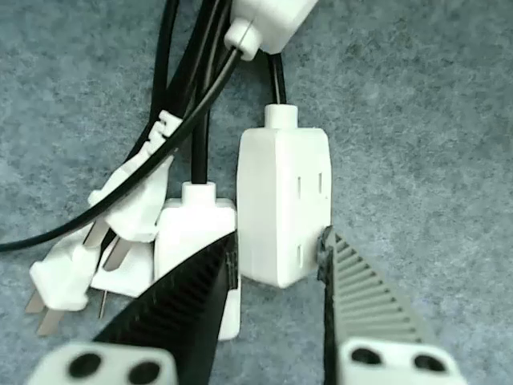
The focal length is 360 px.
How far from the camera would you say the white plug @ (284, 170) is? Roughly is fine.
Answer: It's 0.11m away.
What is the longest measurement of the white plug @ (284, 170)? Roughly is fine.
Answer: About 0.06m.
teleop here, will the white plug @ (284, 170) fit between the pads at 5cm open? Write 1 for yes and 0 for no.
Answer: 1
